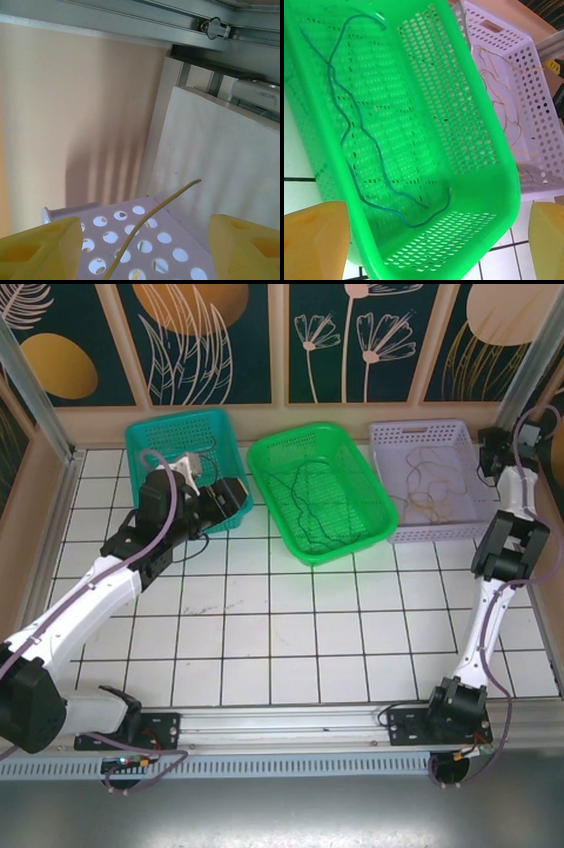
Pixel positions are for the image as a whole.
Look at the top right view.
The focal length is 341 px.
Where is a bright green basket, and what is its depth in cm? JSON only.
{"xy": [445, 50], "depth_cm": 48.6}
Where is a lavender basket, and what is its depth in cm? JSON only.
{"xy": [543, 118], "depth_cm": 69.4}
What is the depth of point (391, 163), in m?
0.43
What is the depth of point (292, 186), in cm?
33.2
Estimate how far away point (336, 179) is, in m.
0.27
